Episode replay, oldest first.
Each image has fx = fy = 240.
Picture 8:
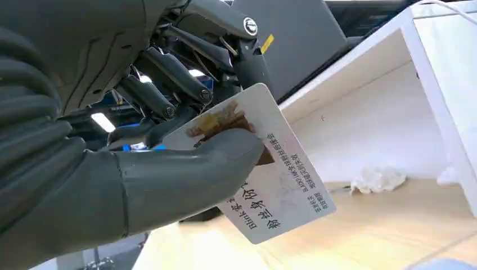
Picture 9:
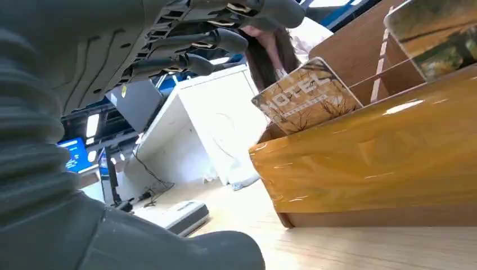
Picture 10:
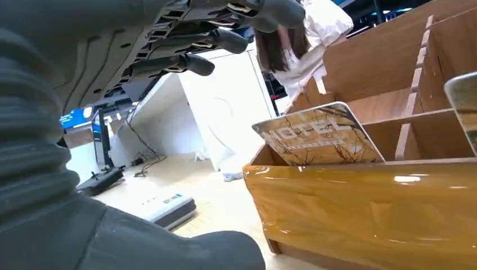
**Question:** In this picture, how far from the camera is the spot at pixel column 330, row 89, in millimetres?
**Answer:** 255 mm

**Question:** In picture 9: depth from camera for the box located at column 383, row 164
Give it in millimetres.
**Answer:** 123 mm

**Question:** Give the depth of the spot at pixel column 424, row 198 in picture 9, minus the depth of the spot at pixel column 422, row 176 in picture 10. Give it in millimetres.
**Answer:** 23 mm

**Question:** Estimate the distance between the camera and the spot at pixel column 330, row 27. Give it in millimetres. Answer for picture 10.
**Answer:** 765 mm

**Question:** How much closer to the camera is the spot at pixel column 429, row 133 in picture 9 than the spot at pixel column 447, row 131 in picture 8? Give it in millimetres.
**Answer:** 150 mm

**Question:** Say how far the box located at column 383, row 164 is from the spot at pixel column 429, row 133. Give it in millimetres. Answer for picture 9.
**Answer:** 26 mm

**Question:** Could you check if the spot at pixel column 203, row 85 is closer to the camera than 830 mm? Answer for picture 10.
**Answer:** Yes

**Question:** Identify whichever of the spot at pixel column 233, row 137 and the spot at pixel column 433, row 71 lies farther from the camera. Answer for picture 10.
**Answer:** The spot at pixel column 233, row 137

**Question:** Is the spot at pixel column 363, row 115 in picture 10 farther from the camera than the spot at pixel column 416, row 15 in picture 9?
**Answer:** Yes

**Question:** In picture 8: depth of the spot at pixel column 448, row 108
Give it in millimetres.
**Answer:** 249 mm

